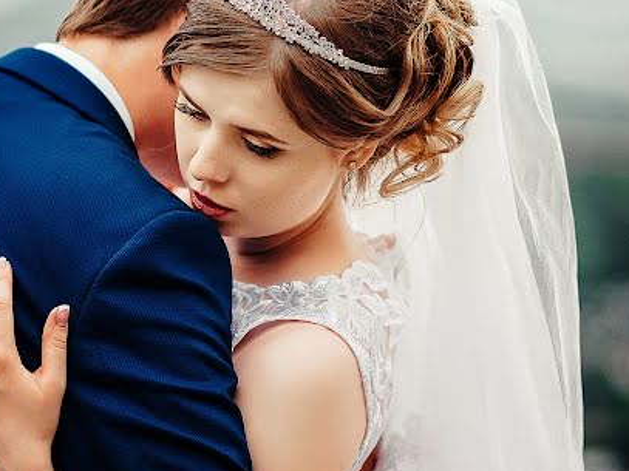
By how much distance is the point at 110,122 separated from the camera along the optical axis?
167 centimetres

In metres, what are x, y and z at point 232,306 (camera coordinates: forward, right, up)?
(1.65, -0.10, -0.09)

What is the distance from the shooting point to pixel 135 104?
1.79 metres

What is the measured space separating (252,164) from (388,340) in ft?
1.04

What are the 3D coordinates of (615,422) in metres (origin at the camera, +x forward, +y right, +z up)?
(3.71, 0.85, -0.53)

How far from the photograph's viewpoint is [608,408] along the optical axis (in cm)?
370

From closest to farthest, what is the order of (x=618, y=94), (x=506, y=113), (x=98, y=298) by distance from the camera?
(x=98, y=298) → (x=506, y=113) → (x=618, y=94)

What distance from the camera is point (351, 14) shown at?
159 centimetres

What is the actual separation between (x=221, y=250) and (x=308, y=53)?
26 cm

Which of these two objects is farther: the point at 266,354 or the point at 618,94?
the point at 618,94

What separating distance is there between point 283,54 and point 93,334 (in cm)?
40

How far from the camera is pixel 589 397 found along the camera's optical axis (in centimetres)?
372

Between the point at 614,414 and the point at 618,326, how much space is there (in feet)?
0.83

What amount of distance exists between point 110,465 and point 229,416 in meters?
0.13

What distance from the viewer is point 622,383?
3.68 metres

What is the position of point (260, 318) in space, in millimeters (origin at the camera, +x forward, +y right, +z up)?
(1618, -65, -101)

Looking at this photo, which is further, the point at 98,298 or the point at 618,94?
the point at 618,94

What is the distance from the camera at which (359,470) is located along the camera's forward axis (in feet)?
5.91

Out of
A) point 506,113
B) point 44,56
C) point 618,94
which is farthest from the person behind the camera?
point 618,94

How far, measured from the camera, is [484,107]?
1.99 m

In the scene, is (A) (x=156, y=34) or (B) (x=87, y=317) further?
(A) (x=156, y=34)

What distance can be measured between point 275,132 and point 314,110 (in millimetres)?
52

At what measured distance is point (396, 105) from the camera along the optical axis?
5.37 ft
